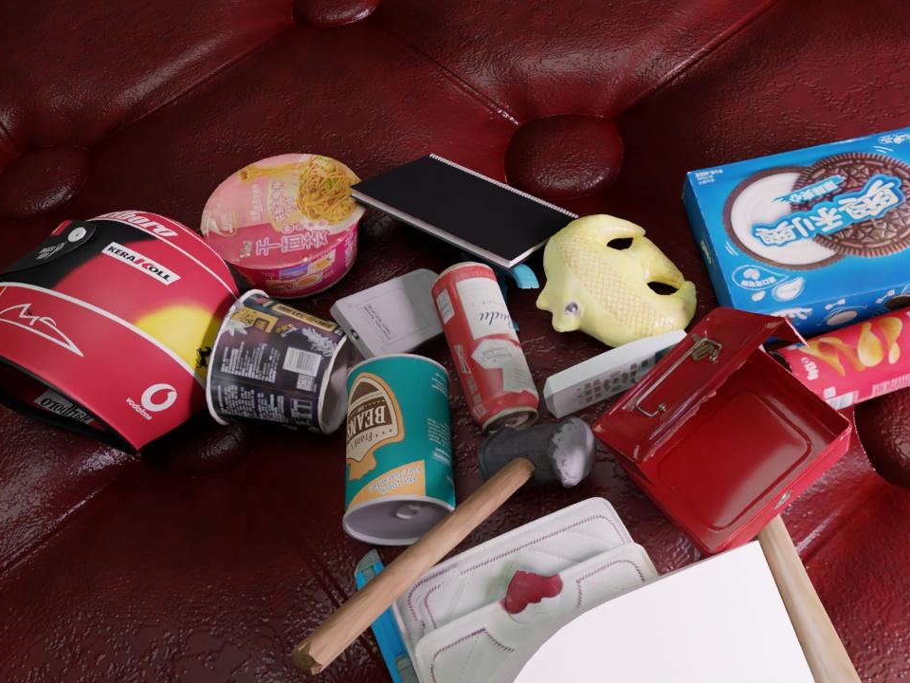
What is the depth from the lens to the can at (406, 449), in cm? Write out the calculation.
Edges: (405, 353), (397, 546)
True size across the view ≈ 17.5 cm
Apparent size = √((405 - 397)² + (546 - 353)²) = 193 px
Focal length ≈ 870 px
Depth = focal length · true size / apparent size = 870 · 17.5 / 193 = 78.9 cm
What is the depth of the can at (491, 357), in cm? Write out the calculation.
Edges: (457, 263), (512, 427)
True size across the view ≈ 16.7 cm
Apparent size = √((512 - 457)² + (427 - 263)²) = 173 px
Depth = focal length · true size / apparent size = 870 · 16.7 / 173 = 84.0 cm
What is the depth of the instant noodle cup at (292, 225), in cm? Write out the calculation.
Edges: (200, 218), (362, 217)
True size across the view ≈ 18.1 cm
Apparent size = √((362 - 200)² + (218 - 217)²) = 162 px
Depth = focal length · true size / apparent size = 870 · 18.1 / 162 = 97.2 cm
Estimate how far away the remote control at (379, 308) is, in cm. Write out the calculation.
Edges: (331, 316), (437, 275)
True size across the view ≈ 11.3 cm
Apparent size = √((437 - 331)² + (316 - 275)²) = 114 px
Depth = focal length · true size / apparent size = 870 · 11.3 / 114 = 86.2 cm
